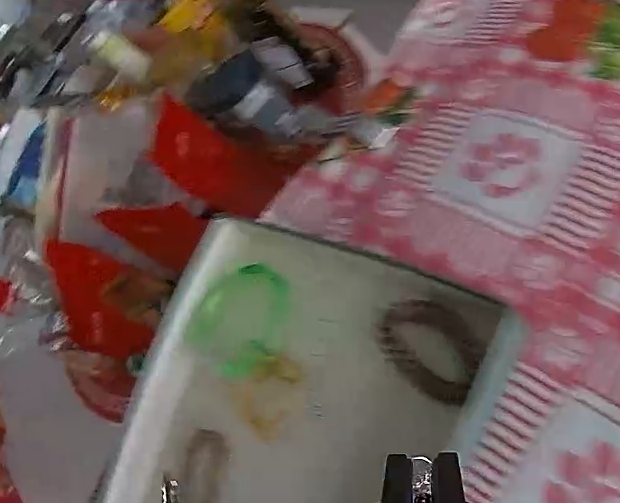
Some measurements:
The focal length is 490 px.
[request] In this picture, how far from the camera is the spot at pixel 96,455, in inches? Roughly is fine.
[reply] 52 in
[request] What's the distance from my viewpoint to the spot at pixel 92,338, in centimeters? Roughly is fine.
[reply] 49 cm
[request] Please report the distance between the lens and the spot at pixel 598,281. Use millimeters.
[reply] 200 mm
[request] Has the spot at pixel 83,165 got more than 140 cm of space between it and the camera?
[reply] No
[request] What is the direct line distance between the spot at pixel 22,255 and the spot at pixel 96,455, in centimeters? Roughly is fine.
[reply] 97 cm
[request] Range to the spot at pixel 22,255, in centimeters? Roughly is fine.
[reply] 60 cm
